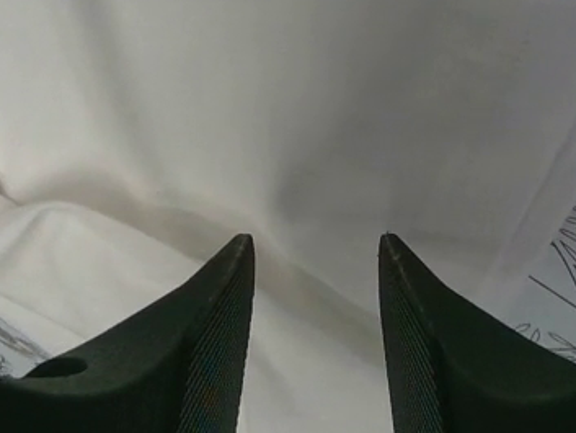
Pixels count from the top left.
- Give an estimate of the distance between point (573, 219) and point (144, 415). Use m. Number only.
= 0.109
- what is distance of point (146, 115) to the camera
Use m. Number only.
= 0.166
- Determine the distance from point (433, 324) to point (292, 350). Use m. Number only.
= 0.107
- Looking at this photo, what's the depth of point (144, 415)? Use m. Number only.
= 0.060
